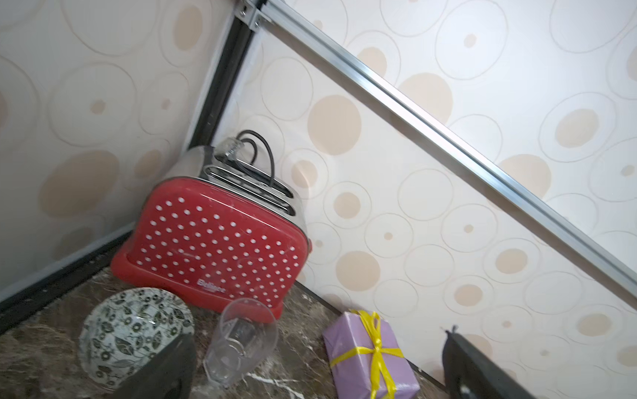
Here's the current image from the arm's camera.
Q: Now determine: point x=164, y=269 or the yellow bow at pixel x=376, y=350, which is farther from the camera?
A: yellow bow at pixel x=376, y=350
Q: Of point x=408, y=301 and the patterned bowl at pixel x=134, y=332, is the latter farther from the camera? Write 1 for yes and 0 for no.
A: 0
Q: How far from the camera would you say point x=401, y=297 is (cm)?
A: 59.1
Q: Give me the depth of point x=55, y=295. Use cm.
A: 31.5
